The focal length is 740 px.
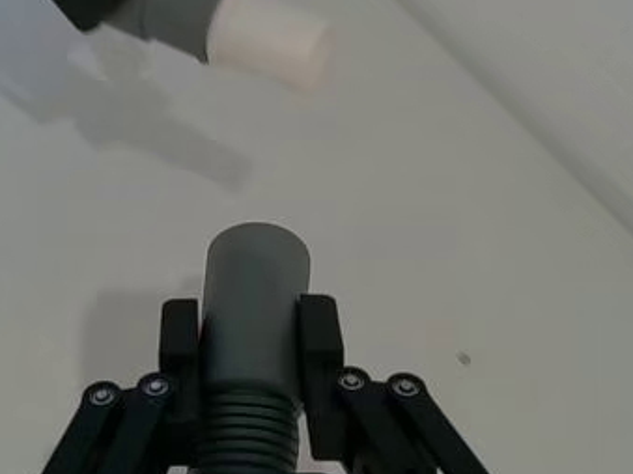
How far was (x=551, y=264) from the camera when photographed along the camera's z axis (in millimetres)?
354

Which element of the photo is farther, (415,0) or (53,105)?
(415,0)

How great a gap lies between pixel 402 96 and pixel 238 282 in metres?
0.248

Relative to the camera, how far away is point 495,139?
0.398 metres

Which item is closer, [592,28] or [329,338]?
[329,338]

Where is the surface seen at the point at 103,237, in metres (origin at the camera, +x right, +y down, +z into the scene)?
(-0.084, 0.000, 0.283)

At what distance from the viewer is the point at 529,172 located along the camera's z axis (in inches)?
15.34

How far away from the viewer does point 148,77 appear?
0.347 metres

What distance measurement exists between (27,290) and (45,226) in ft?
0.099

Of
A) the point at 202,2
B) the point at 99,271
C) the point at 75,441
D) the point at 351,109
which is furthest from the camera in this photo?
the point at 351,109

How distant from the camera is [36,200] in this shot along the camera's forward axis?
283 millimetres

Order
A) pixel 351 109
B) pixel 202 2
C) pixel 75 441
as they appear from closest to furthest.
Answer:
1. pixel 75 441
2. pixel 202 2
3. pixel 351 109

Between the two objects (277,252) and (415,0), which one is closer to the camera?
(277,252)

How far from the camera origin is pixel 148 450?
0.137 metres

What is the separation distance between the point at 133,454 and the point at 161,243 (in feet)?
0.540

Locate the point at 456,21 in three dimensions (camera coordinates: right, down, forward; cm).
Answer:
(8.1, -12.7, 44.3)

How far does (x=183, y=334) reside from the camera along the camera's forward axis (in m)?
0.161

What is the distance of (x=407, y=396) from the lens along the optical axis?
0.505ft

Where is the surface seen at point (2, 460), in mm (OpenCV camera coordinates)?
(-99, 71, 222)

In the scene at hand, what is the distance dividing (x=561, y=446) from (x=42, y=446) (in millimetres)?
193

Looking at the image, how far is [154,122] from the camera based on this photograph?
0.330 metres

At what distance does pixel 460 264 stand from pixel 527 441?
82 mm

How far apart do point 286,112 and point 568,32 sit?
15.6cm
